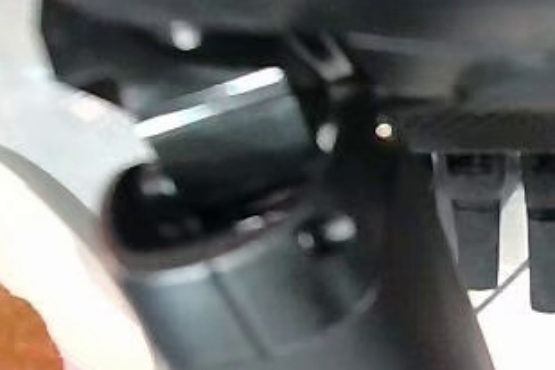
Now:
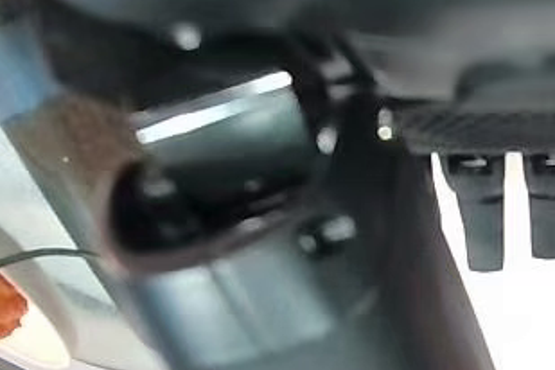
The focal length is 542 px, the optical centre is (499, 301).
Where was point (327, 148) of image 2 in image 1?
on the gripper
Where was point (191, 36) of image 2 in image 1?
on the gripper
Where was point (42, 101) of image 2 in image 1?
hidden
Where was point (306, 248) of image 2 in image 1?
on the gripper
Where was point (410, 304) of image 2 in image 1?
on the gripper
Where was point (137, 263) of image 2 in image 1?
on the gripper
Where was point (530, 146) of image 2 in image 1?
on the gripper
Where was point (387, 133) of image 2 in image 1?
on the gripper
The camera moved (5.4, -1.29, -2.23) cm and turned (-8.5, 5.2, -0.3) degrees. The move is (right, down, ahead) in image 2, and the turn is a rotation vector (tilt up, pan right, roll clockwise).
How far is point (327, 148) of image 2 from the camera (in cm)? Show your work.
Match in image 1: it moves with the camera, so can't triangulate
Estimated depth ≈ 5.3 cm
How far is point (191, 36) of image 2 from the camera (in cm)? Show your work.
Match in image 1: it moves with the camera, so can't triangulate
Estimated depth ≈ 4.9 cm
